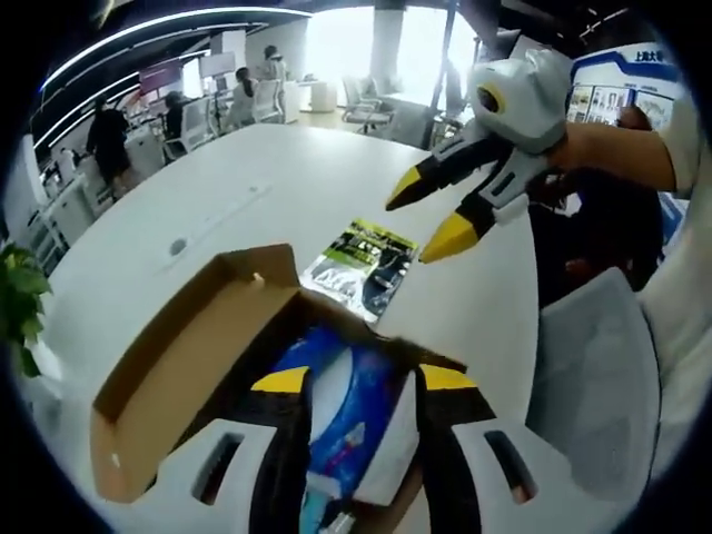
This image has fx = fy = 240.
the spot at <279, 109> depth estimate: 250 centimeters
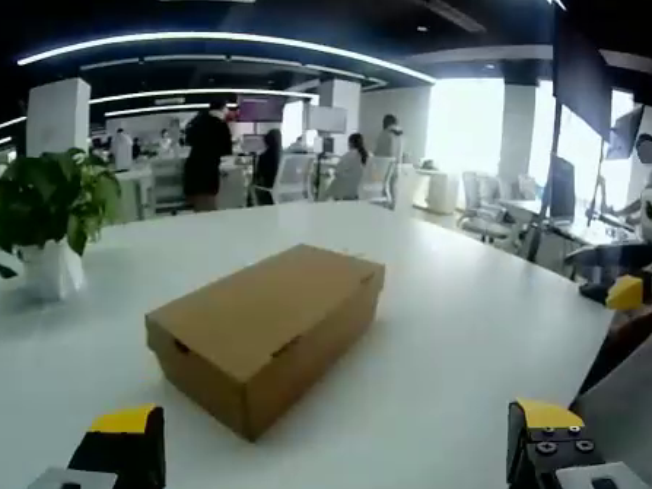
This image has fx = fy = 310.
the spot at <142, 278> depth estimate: 57 centimeters
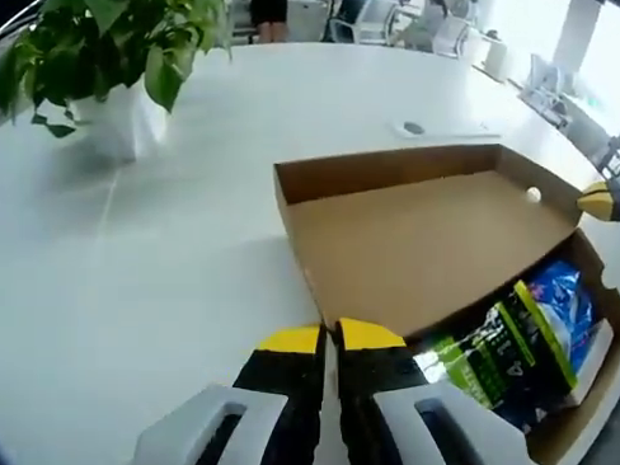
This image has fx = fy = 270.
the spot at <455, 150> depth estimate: 25 centimeters
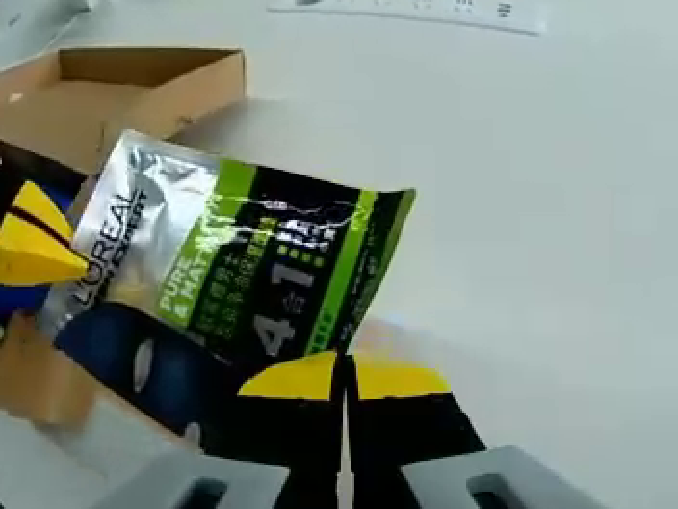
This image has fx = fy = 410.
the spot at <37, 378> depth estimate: 19 centimeters
